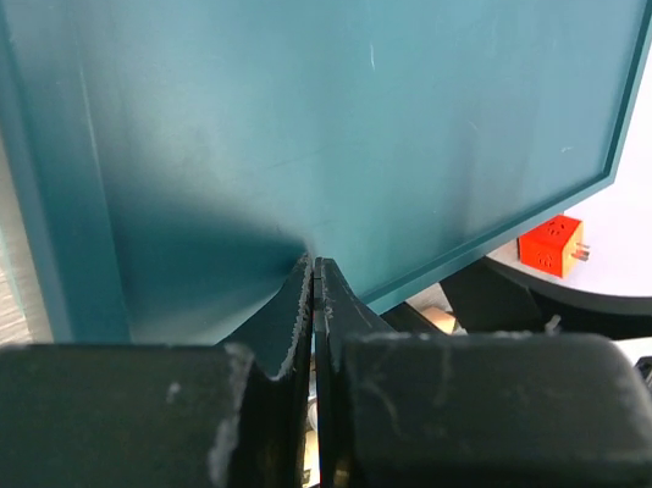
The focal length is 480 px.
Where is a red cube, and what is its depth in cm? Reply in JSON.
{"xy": [551, 244], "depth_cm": 59.3}
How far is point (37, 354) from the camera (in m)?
0.033
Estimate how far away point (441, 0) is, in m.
0.154
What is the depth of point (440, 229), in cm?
19.9
